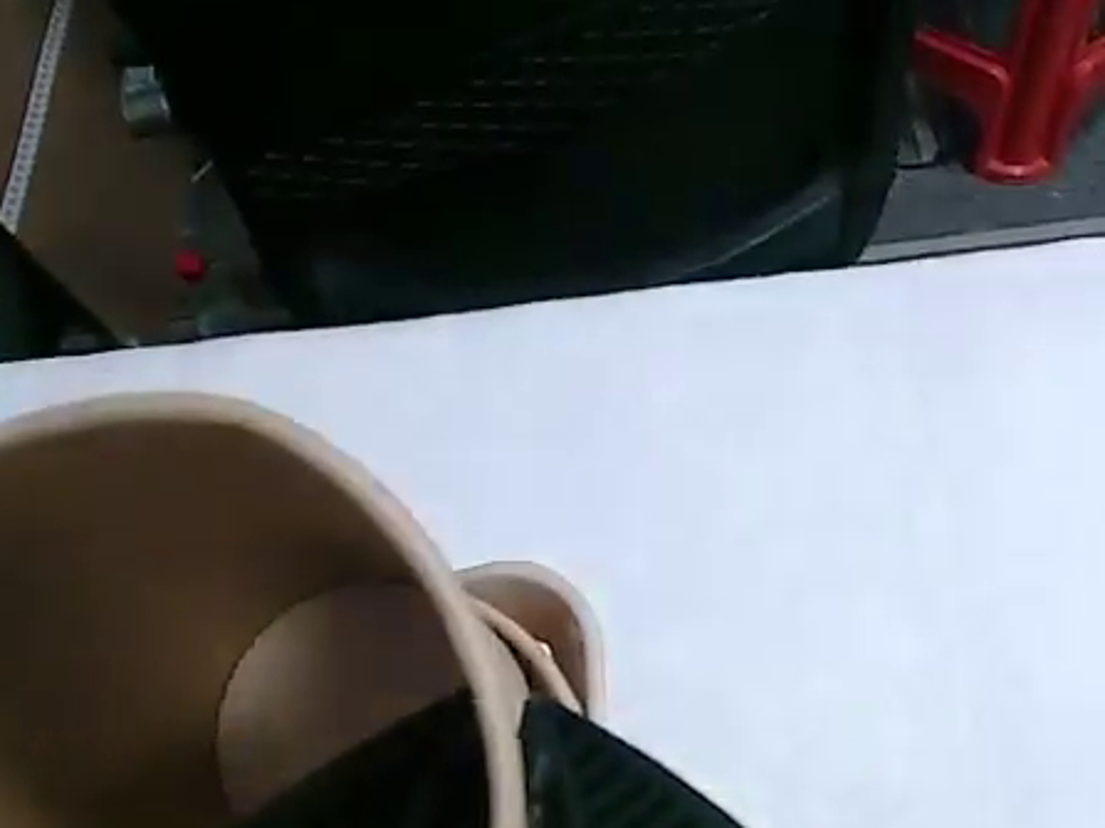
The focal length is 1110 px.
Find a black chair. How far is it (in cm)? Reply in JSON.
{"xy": [485, 95], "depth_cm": 59.7}
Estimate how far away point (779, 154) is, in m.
0.711
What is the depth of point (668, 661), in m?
0.342
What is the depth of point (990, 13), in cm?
122.7
